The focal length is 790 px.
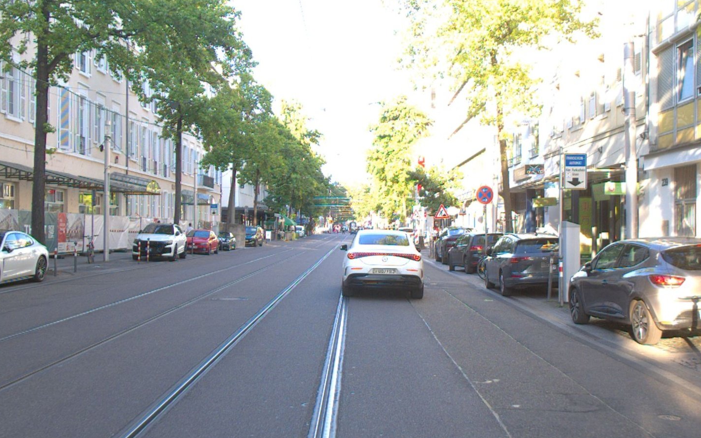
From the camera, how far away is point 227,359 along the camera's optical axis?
30.5ft

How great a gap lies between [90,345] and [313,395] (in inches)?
173

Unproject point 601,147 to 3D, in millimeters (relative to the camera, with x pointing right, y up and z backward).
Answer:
(8953, 2433, -28075)

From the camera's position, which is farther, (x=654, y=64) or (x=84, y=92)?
(x=84, y=92)

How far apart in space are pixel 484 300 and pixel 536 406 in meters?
10.5

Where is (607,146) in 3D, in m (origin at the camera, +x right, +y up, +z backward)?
(8.94, 2.38, -27.36)

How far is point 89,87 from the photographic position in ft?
139

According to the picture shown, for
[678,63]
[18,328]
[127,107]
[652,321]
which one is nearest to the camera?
[652,321]

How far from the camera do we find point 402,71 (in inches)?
1044

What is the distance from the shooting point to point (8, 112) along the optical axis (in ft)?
107

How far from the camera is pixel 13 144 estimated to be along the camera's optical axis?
109 ft

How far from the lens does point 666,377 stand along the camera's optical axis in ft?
27.8

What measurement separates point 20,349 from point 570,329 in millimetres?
8231

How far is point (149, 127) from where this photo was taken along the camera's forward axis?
5452 cm

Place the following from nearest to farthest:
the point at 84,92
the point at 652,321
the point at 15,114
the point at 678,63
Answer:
1. the point at 652,321
2. the point at 678,63
3. the point at 15,114
4. the point at 84,92

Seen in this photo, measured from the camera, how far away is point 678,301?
10648mm

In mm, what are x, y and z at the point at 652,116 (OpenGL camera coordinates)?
(8824, 2852, -22965)

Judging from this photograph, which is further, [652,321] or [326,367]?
[652,321]

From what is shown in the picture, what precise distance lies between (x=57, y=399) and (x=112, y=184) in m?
36.3

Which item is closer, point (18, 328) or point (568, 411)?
point (568, 411)

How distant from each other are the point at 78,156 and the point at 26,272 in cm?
1995

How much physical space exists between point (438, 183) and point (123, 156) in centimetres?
1939

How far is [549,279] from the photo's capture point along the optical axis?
1804cm
